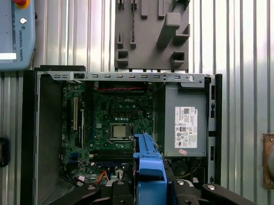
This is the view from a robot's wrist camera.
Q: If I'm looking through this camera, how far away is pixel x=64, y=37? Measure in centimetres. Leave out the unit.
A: 47.1
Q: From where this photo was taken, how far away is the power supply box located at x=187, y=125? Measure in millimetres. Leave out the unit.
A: 318
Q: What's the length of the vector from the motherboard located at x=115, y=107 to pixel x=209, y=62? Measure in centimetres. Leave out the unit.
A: 29.3
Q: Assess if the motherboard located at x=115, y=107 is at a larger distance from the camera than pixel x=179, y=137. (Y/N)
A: Y
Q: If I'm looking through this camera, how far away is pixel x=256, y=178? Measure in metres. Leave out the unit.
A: 0.479
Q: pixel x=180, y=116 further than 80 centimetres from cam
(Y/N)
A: N
